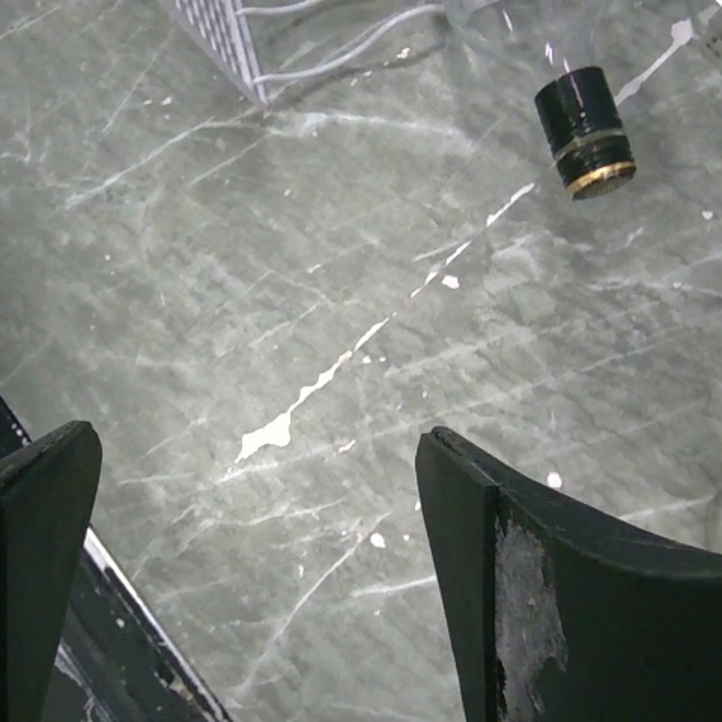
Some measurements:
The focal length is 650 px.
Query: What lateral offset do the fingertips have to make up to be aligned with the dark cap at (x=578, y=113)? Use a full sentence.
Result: To line the gripper up with the dark cap at (x=578, y=113), it needs to move 128 mm right.
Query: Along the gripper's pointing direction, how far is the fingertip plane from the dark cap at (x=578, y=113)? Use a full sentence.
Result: In the pointing direction, the distance still to close between the jaws and the dark cap at (x=578, y=113) is 170 mm.
